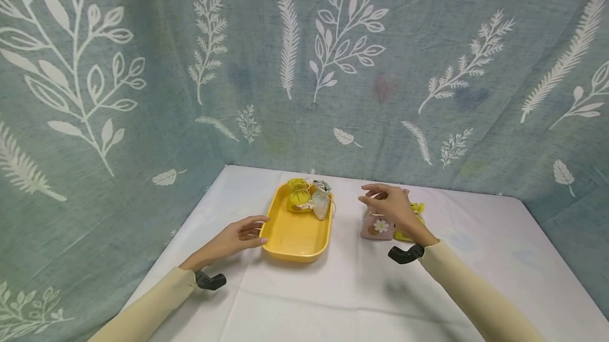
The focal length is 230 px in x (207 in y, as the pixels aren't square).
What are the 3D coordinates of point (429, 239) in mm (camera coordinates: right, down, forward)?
(211, 142, 426)

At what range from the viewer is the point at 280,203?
2.162ft

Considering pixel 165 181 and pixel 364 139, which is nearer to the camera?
pixel 165 181

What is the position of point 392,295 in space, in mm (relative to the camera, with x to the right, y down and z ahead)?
(169, 308, 507)

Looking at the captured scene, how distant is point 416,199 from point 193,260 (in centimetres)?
64.4

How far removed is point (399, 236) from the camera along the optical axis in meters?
0.606

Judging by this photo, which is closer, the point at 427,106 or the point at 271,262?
the point at 271,262

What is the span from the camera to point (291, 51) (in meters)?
0.568

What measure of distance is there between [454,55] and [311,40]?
33.6cm

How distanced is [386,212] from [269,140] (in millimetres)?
449

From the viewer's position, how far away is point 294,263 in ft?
1.825

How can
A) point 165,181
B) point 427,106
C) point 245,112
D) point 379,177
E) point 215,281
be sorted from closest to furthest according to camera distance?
point 215,281, point 165,181, point 427,106, point 245,112, point 379,177

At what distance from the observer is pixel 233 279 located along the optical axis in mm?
518

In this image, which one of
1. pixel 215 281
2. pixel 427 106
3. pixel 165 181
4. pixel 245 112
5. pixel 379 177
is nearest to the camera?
pixel 215 281

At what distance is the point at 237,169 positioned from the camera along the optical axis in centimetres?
81.3

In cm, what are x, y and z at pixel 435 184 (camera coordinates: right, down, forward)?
(39.8, 5.4, 76.3)

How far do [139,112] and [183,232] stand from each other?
363 mm

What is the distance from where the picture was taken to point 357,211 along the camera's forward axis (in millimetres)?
694

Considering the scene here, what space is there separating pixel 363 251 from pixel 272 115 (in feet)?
1.624

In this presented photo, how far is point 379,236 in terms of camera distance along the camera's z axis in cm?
60.5

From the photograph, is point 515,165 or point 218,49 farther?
point 515,165

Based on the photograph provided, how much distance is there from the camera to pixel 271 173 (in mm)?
815

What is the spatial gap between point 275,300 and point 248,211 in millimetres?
285
